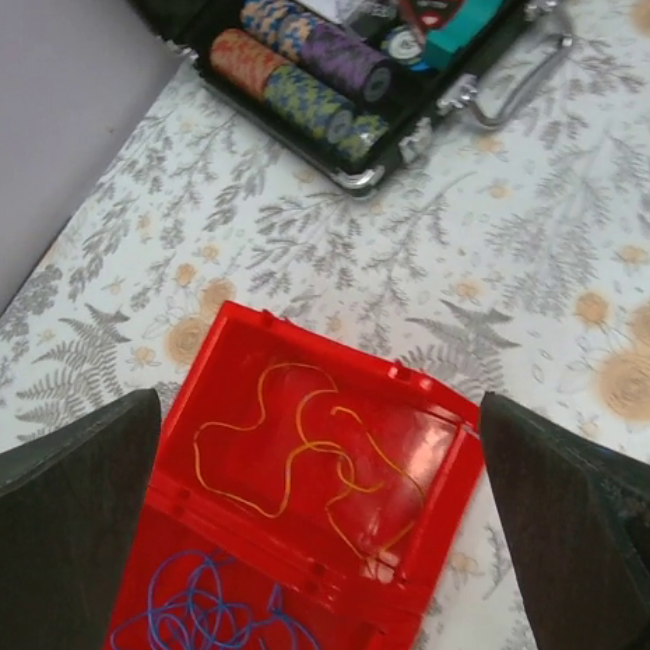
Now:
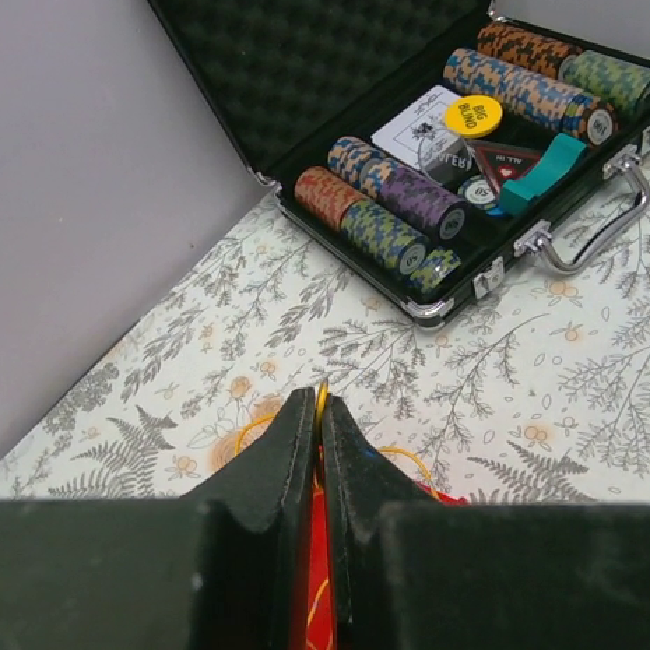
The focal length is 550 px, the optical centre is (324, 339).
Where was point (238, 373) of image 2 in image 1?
[181, 261]
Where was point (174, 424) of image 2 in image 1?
[126, 317]
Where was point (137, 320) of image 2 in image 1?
[70, 217]
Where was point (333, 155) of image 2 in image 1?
[246, 14]
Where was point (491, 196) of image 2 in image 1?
[416, 49]
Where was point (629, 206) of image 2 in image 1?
[554, 49]
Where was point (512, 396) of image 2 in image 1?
[443, 257]
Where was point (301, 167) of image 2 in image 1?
[214, 30]
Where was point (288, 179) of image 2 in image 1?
[202, 46]
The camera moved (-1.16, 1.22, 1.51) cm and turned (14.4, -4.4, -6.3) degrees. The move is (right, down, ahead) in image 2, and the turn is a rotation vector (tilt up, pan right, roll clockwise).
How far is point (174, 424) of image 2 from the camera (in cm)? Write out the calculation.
In image 1: (126, 317)
Lens distortion: small
Without the rotation = (126, 317) rotated by (-14.4, 4.4, 6.3) degrees = (166, 436)
Parallax in y = 436 - 424 = 12 px
Pixels from centre = 436 - 339 = 97 px
Depth = (focal length * move down - pixels from centre * move ahead) / parallax = (550 * 1.22 - 97 * 1.51) / 12 = (671 - 146.47) / 12 = 524.53 / 12 = 43.7 cm
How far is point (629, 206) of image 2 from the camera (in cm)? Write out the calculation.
In image 1: (554, 49)
Lens distortion: small
Without the rotation = (554, 49) rotated by (-14.4, 4.4, 6.3) degrees = (604, 228)
Parallax in x = 604 - 629 = -25 px
Pixels from centre = 604 - 324 = 280 px
Depth = (focal length * move right - pixels from centre * move ahead) / parallax = (550 * (-1.16) - 280 * 1.51) / (-25) = (-638 - 422.8) / (-25) = -1060.8 / (-25) = 42.4 cm
